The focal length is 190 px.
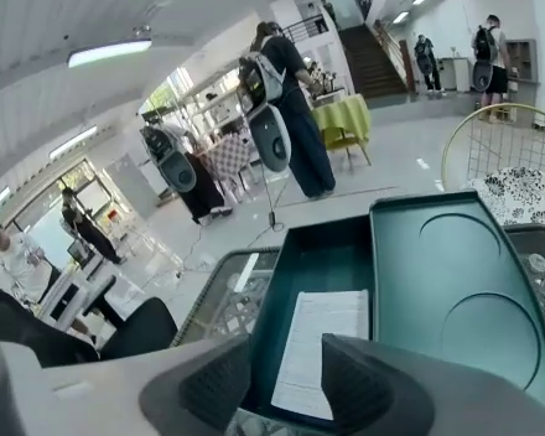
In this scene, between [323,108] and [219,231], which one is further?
[219,231]

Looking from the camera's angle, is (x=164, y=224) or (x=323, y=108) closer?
(x=323, y=108)

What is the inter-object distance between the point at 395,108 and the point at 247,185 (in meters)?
2.820

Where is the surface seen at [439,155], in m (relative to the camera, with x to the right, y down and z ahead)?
(1.657, -0.690, 1.466)

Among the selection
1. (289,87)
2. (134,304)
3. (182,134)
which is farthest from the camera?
(182,134)

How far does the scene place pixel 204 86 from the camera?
3163 mm

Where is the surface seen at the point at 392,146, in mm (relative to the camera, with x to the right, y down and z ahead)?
(1433, -908, 1990)

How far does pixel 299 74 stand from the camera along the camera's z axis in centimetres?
112.6

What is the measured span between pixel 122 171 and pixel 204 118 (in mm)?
2884

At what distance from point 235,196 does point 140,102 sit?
3.960 metres

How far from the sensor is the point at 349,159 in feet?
7.015

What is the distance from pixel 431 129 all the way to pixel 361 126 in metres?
1.566

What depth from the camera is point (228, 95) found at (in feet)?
10.213

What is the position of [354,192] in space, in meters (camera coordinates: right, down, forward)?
(0.711, -0.233, 1.540)

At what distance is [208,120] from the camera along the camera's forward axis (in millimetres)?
3586

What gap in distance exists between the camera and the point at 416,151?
66.51 inches

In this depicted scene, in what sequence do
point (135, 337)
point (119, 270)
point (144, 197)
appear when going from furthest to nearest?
point (144, 197)
point (119, 270)
point (135, 337)

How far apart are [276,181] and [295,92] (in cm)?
141.3

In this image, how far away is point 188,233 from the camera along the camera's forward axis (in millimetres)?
2457

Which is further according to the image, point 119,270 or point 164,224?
point 164,224

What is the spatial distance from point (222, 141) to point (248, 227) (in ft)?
3.847

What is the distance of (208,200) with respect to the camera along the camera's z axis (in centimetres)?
231.0

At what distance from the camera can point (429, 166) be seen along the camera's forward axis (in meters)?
1.394
